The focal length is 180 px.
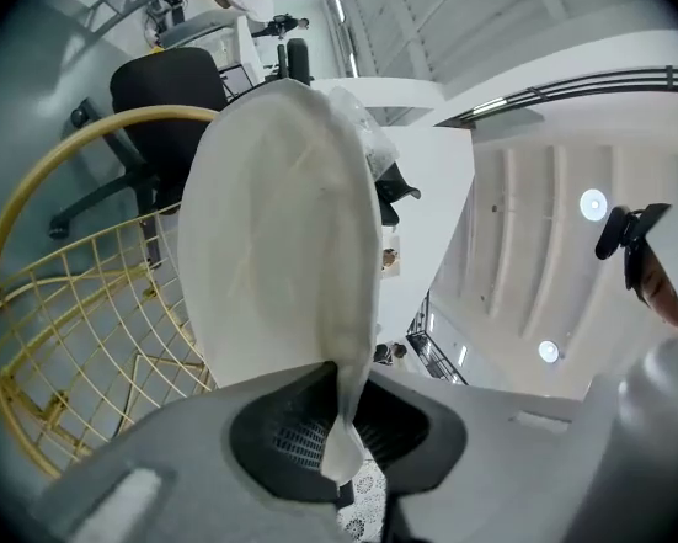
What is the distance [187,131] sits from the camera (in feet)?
0.849

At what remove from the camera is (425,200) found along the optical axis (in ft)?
8.881

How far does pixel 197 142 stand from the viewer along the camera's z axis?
0.968 ft

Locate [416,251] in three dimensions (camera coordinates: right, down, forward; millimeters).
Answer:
(1311, -336, 3006)

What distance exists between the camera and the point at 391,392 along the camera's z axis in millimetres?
70

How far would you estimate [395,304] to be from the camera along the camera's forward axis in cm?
340.3

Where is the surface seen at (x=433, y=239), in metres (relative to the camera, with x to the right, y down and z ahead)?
(1.629, -0.554, 2.982)

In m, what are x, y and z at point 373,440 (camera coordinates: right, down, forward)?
(0.019, 0.091, 0.078)

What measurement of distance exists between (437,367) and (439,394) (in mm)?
6138

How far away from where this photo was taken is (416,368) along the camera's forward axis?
4771 mm

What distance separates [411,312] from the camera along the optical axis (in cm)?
364.0

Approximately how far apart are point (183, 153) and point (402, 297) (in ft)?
11.535

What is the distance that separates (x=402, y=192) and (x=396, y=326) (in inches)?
138.08

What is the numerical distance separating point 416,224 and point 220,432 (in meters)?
3.171

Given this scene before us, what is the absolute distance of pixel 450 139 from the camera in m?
2.398

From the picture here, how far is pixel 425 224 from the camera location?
284.9cm

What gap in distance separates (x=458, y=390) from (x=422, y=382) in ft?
0.054
